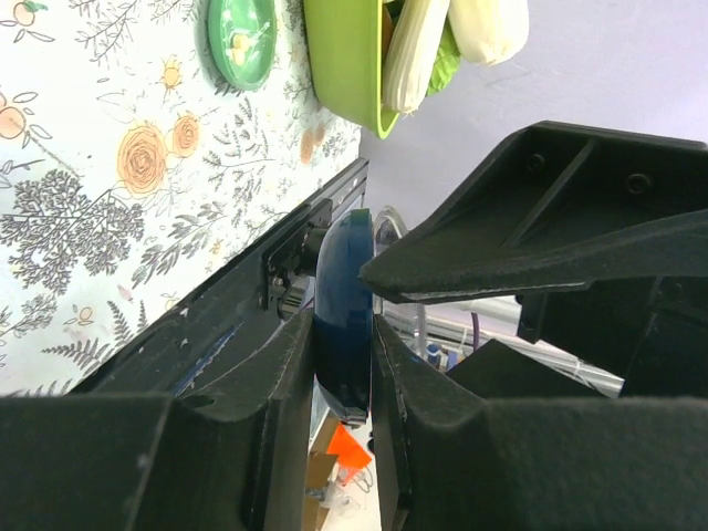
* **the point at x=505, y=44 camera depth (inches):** 16.8
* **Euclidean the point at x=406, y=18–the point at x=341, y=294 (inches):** 14.3
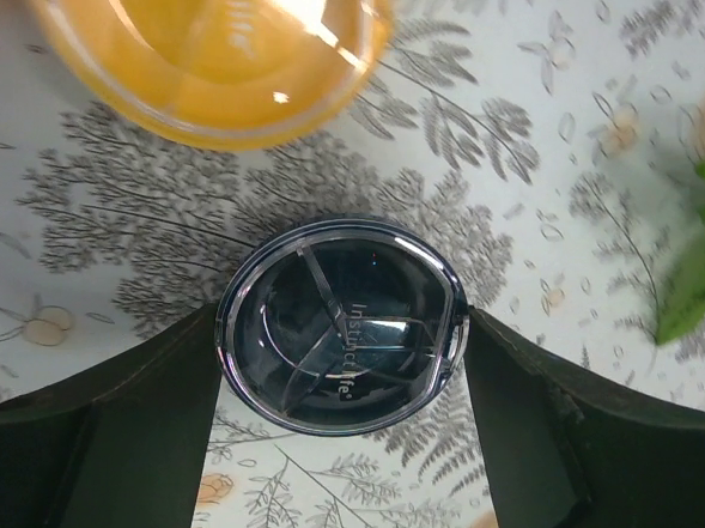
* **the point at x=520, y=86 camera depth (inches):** 5.6
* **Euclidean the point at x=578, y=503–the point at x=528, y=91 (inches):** 4.6
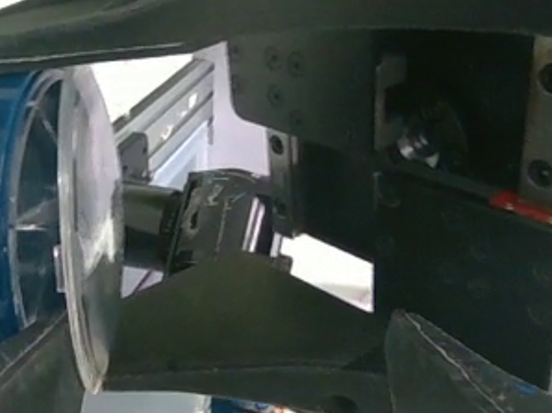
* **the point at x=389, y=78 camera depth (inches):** 6.7
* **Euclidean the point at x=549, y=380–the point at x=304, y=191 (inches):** 3.2
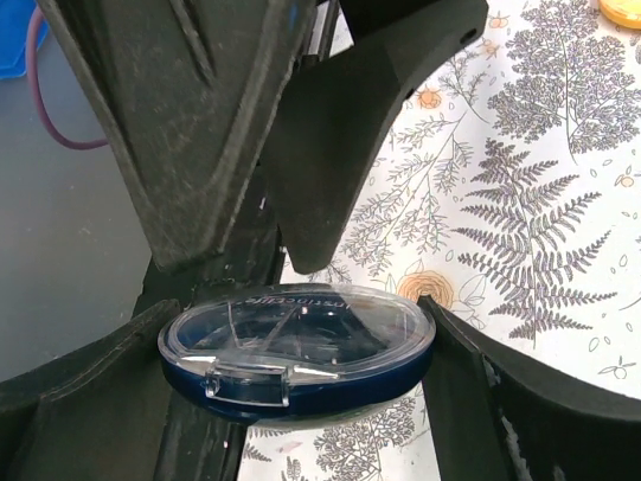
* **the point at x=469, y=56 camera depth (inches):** 16.0
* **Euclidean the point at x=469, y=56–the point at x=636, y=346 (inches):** 10.3
